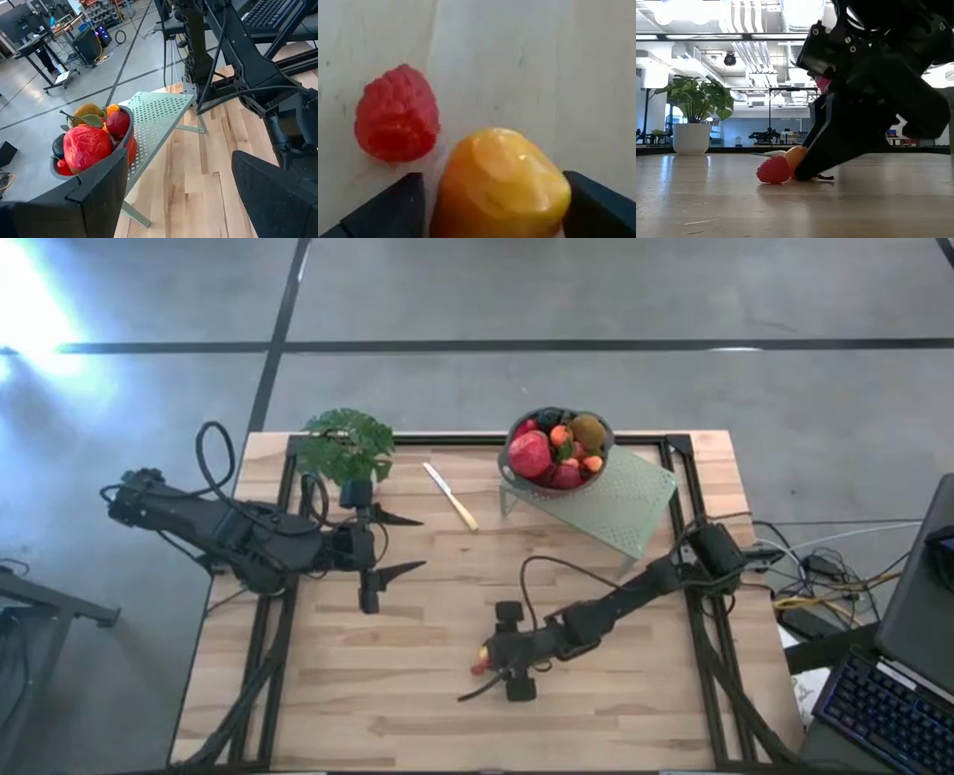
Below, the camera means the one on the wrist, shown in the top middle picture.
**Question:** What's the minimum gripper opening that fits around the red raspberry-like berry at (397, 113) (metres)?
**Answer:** 0.023 m.

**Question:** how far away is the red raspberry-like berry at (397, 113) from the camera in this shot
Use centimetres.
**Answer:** 9.8 cm.

